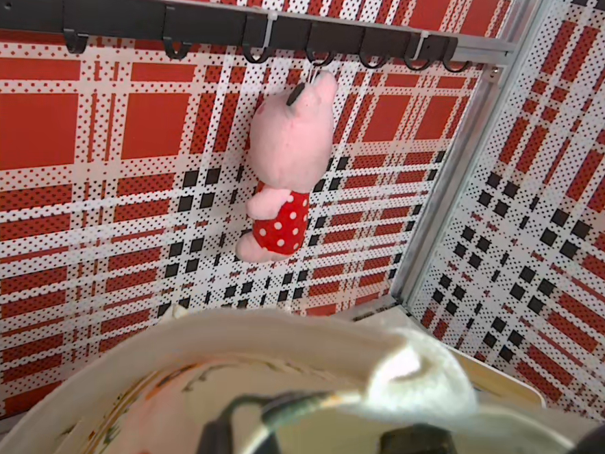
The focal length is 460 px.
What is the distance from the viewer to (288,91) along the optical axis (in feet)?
1.62

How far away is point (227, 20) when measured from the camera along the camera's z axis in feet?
1.29

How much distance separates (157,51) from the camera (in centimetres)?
40.8

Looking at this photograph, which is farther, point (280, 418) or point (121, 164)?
point (121, 164)

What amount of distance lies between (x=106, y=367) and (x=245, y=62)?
40.6 cm

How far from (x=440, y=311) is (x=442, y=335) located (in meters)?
0.04

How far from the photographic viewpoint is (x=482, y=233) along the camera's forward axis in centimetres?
86.8

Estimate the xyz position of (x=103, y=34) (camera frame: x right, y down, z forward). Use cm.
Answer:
(-15.4, -13.9, 32.6)

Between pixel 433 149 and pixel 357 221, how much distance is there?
6.83 inches

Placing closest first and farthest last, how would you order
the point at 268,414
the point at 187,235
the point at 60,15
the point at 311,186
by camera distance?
1. the point at 268,414
2. the point at 60,15
3. the point at 311,186
4. the point at 187,235

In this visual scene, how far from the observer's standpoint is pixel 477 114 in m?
0.82

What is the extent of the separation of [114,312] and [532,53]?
0.72 m

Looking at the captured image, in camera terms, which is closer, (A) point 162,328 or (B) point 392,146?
(A) point 162,328

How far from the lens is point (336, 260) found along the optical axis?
2.705 feet

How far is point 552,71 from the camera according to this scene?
746mm

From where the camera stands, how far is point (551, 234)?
2.591 feet

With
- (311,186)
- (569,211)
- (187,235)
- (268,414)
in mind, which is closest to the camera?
(268,414)

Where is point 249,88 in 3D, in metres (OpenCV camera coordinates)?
(-0.061, -0.146, 0.505)

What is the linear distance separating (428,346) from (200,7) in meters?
0.34

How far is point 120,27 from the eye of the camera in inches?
13.12

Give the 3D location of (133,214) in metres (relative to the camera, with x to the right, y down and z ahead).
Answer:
(-0.194, -0.014, 0.503)

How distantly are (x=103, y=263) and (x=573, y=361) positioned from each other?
71.2 centimetres

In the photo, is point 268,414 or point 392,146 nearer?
point 268,414
